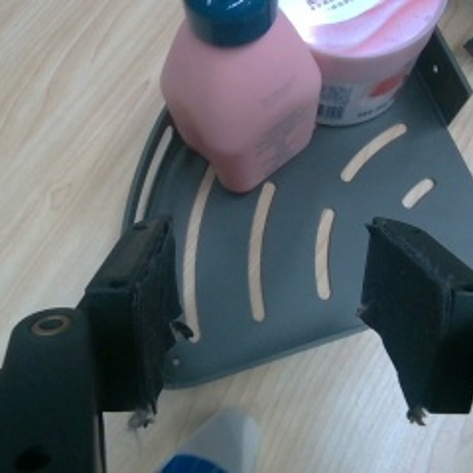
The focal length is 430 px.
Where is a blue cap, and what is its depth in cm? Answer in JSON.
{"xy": [227, 22], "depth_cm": 16.1}
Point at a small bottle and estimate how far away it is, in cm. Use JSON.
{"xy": [239, 79], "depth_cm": 18.2}
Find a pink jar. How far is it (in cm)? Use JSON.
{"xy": [363, 34], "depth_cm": 21.7}
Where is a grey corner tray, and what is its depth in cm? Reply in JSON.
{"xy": [249, 286], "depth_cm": 26.0}
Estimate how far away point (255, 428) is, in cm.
23.4
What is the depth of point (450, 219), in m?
0.26
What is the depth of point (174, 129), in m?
0.28
